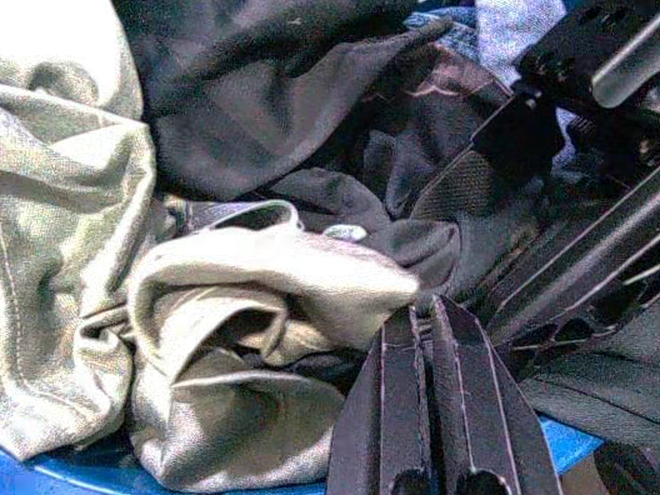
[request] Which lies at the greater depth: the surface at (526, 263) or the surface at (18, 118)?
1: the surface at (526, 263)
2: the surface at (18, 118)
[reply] 2
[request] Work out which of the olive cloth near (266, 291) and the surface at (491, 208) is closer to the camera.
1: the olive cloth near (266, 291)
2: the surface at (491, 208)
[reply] 1
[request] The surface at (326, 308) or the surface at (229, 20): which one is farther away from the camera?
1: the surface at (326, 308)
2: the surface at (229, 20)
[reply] 2
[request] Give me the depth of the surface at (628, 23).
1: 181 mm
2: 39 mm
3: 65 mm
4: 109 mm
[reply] 4
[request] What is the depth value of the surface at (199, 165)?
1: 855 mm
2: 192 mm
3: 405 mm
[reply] 2
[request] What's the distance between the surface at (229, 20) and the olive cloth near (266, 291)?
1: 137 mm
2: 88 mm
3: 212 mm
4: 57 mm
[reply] 1
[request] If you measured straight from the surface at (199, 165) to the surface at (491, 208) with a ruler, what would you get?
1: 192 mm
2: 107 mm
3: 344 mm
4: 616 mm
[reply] 2
